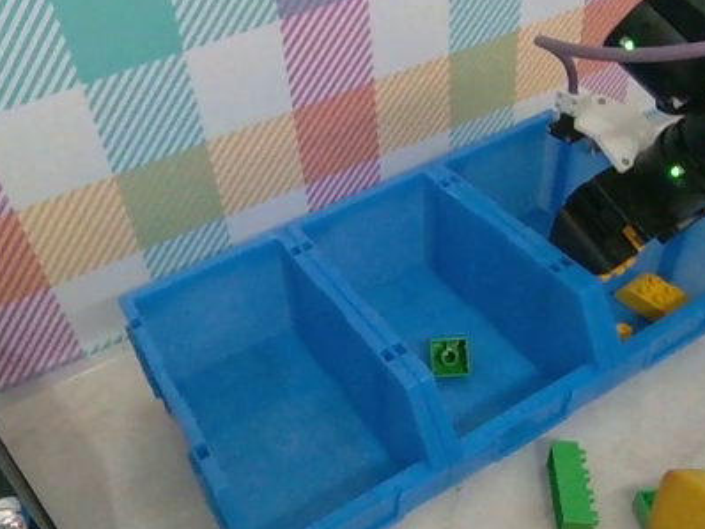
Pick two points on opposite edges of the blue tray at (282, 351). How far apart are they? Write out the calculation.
Real span ≈ 24.7 cm
Edge pixels: (373, 189), (512, 449)
Apparent span = √((512 − 373)² + (449 − 189)²) = 295 px
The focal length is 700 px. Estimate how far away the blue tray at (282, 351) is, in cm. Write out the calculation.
Distance = focal length × real span ÷ apparent span = 700 × 24.7 ÷ 295 = 58.6 cm
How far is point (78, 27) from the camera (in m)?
0.52
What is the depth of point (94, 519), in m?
0.54
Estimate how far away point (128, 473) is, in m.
0.57
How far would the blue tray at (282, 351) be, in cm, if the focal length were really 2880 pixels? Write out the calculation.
Distance = focal length × real span ÷ apparent span = 2880 × 24.7 ÷ 295 = 241.1 cm
